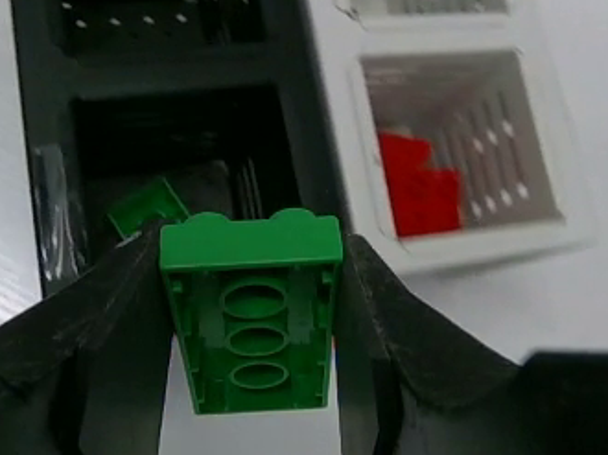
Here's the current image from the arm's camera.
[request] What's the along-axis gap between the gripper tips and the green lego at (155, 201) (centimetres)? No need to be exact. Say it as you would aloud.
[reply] Twelve centimetres.
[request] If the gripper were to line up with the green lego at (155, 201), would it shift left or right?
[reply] Left.
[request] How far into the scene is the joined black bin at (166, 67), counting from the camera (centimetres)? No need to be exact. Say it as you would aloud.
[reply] Twenty-six centimetres.
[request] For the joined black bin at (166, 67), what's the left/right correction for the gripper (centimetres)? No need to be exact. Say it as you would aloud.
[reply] Left: four centimetres.
